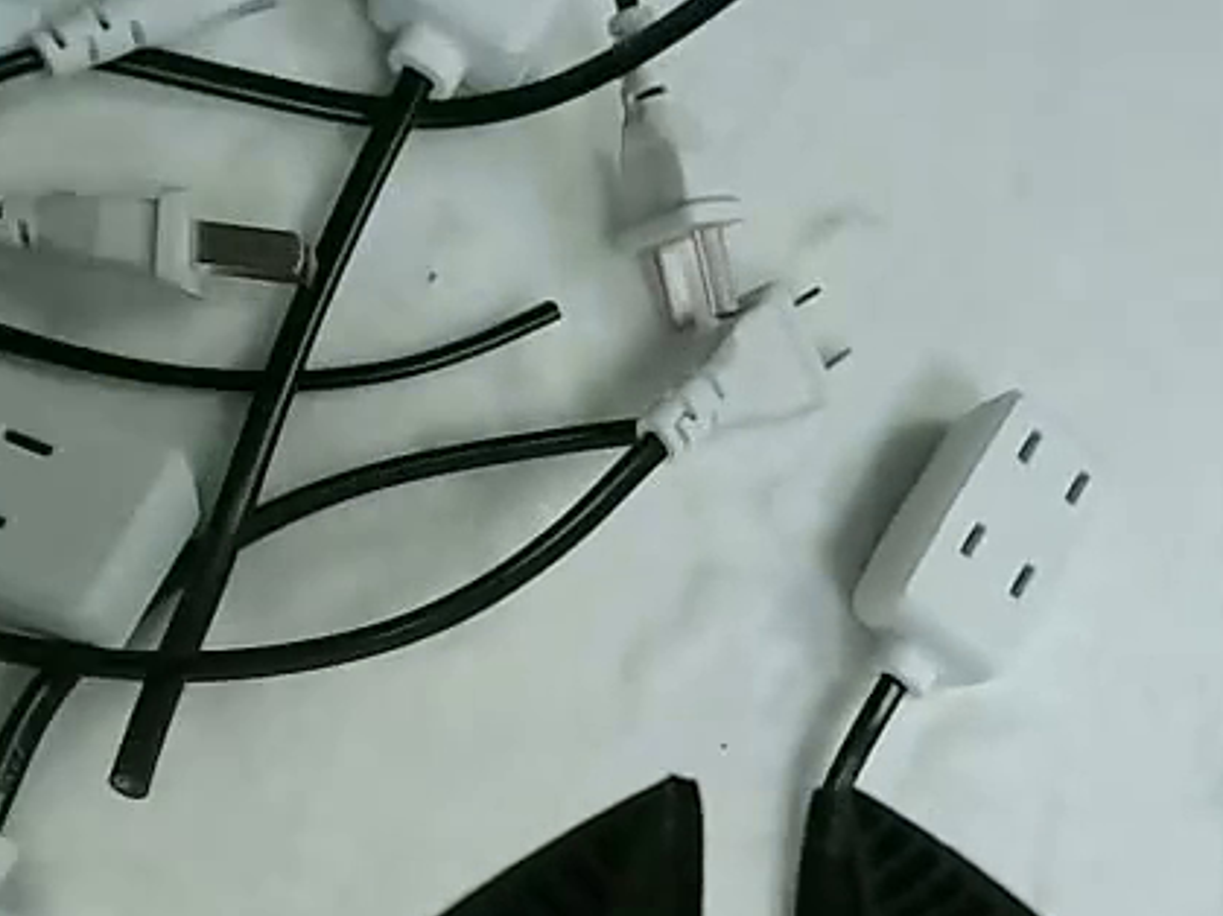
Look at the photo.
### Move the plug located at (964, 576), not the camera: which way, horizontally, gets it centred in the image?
left

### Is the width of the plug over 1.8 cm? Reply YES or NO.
YES

